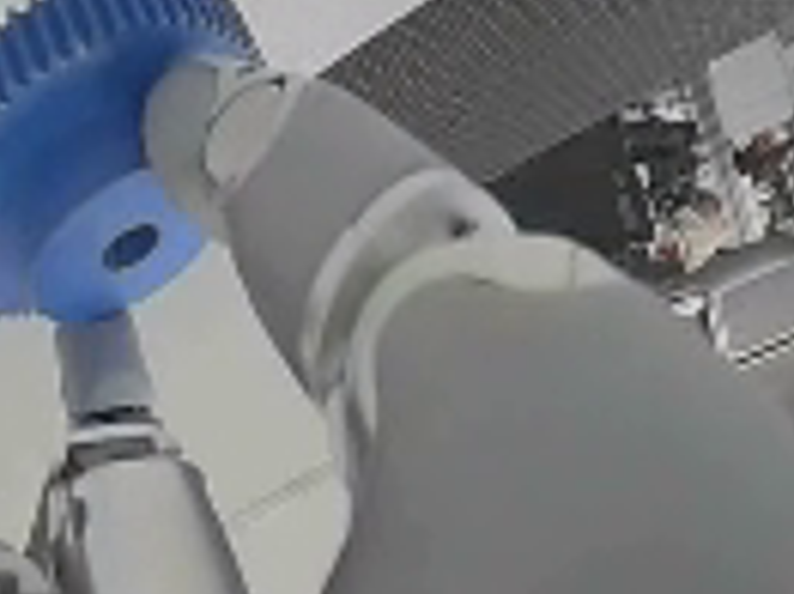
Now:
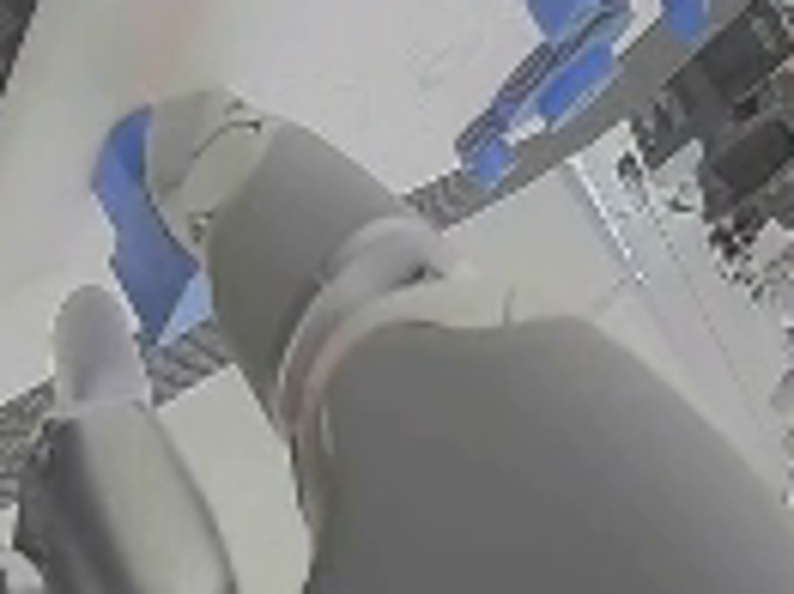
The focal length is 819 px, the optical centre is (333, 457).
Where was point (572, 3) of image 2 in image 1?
moved
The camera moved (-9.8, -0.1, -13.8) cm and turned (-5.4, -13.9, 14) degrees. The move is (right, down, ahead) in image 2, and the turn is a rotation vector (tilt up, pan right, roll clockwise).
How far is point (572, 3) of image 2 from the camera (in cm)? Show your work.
In image 1: it moved, so can't triangulate
Depth ≈ 12.6 cm
